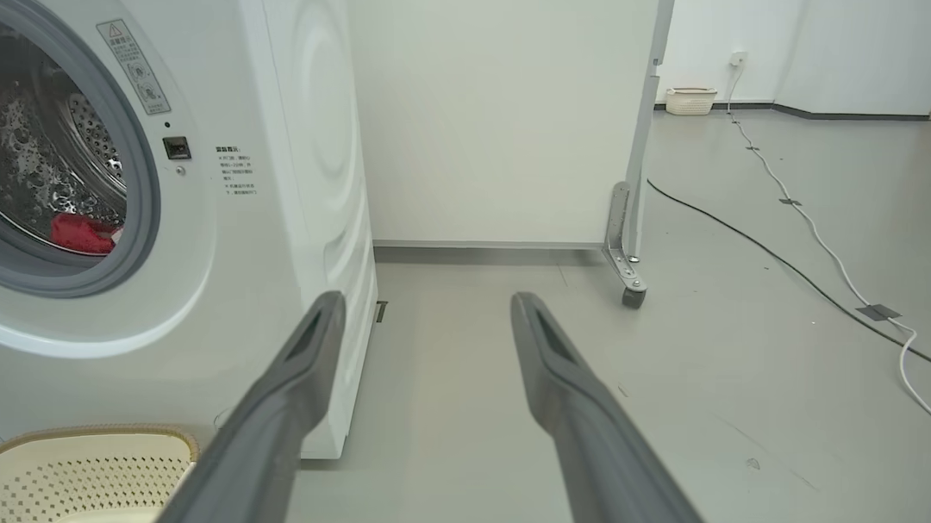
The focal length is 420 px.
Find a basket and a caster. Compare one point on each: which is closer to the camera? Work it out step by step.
Basket: pixel (689, 101), depth ≈ 258.9 cm
Caster: pixel (631, 297), depth ≈ 87.5 cm
Compare the depths: 87.5 < 258.9
Answer: caster
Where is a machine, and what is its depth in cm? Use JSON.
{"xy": [156, 202], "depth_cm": 40.8}
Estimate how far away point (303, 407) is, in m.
0.077
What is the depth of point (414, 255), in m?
1.129
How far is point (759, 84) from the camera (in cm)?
259.8
